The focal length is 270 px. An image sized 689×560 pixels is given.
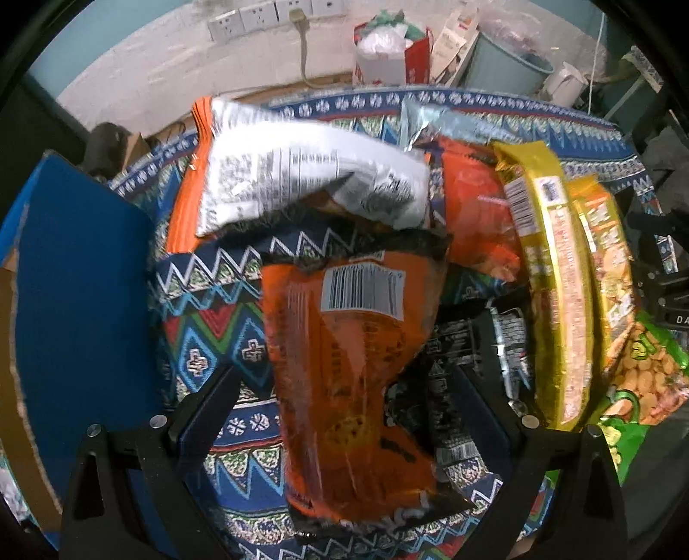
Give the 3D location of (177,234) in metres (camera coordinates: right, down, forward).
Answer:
(-0.078, -0.026, 0.105)

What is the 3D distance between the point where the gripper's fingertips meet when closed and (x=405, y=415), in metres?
0.06

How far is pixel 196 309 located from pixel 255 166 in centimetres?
9.2

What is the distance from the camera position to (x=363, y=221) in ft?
0.45

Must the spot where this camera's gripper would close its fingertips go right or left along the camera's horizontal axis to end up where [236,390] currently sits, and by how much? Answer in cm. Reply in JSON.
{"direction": "left", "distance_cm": 4.6}

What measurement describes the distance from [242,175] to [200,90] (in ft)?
2.53

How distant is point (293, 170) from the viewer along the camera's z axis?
0.317 feet

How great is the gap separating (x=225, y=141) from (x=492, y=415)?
0.485ft

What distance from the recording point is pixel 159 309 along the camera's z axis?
14.5 centimetres

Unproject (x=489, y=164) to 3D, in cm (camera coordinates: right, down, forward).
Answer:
(11.0, -9.4, 15.9)

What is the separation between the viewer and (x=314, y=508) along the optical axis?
0.268 ft

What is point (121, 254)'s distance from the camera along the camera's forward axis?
0.13m

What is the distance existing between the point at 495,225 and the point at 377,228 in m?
0.07

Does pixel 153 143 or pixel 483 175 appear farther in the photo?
pixel 153 143

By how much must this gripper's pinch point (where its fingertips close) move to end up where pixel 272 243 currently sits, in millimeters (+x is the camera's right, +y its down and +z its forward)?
(-43, -64, 27)

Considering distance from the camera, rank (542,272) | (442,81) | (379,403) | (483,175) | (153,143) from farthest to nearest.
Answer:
1. (153,143)
2. (442,81)
3. (483,175)
4. (542,272)
5. (379,403)

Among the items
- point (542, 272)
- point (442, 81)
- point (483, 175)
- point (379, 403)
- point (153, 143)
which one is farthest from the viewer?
point (153, 143)

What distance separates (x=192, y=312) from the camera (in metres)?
0.14

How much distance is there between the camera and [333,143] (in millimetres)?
98

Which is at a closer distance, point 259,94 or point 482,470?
point 482,470

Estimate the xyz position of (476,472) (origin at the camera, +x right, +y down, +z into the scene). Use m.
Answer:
(0.088, 0.120, 0.127)

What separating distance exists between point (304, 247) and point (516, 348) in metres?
0.14

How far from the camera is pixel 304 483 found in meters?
0.09

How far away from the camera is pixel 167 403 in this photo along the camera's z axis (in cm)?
13.9

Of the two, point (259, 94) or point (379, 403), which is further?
point (259, 94)

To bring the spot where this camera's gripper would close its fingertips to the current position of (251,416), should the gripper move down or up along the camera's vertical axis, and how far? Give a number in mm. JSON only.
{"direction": "down", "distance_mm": 37}

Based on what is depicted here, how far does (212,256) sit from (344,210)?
85mm
